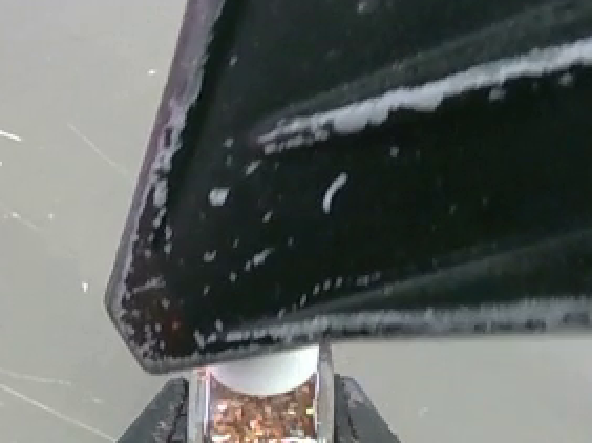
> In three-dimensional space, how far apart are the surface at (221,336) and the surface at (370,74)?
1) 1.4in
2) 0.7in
1) 1.4in
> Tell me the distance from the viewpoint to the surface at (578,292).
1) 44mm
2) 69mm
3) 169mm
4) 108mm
2) 69mm
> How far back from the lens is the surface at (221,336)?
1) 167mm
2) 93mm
2) 93mm
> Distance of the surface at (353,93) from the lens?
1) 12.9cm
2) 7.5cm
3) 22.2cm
2) 7.5cm
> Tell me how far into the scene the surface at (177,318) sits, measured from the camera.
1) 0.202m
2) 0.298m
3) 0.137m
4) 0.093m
4) 0.093m
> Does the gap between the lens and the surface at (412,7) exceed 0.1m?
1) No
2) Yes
1) No
